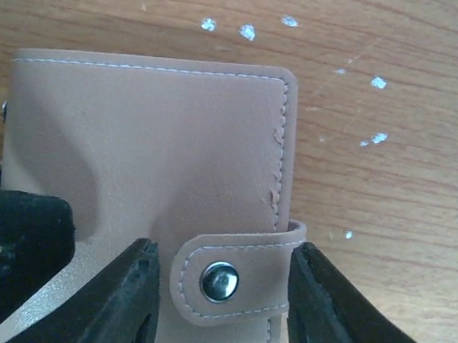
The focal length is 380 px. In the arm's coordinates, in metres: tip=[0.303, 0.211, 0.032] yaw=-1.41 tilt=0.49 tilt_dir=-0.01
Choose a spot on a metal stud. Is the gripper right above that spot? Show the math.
Metal stud: at (219, 277)
Spot straight below the gripper: (228, 257)
Gap right in the image: about -0.003 m
Gap up in the image: about -0.004 m
Image right, in the arm's axes = (cos(yaw), sin(yaw)) = (cos(-1.41), sin(-1.41)) = (0.160, -0.987)
Image up, in the arm's axes = (-sin(yaw), cos(yaw)) = (0.987, 0.160)
Move = gap right * image right + gap up * image up = -0.003 * (0.160, -0.987) + (-0.004) * (0.987, 0.160) = (-0.004, 0.002) m
New position = tip + move = (0.303, 0.211) + (-0.004, 0.002) = (0.299, 0.213) m
Length of the move = sqrt((-0.004)^2 + 0.002^2) = 0.004 m
Lined up (within 0.02 m)? 0.004 < 0.02, so yes
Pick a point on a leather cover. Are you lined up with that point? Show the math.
Leather cover: at (170, 152)
Spot straight below the gripper: (228, 257)
Gap right in the image: about -0.015 m
Gap up in the image: about 0.027 m
Image right, in the arm's axes = (cos(yaw), sin(yaw)) = (cos(-1.41), sin(-1.41)) = (0.160, -0.987)
Image up, in the arm's axes = (-sin(yaw), cos(yaw)) = (0.987, 0.160)
Move = gap right * image right + gap up * image up = -0.015 * (0.160, -0.987) + 0.027 * (0.987, 0.160) = (0.024, 0.019) m
New position = tip + move = (0.303, 0.211) + (0.024, 0.019) = (0.327, 0.230) m
Length of the move = sqrt(0.024^2 + 0.019^2) = 0.031 m
Lined up (within 0.02 m)? 0.031 >= 0.02, so no
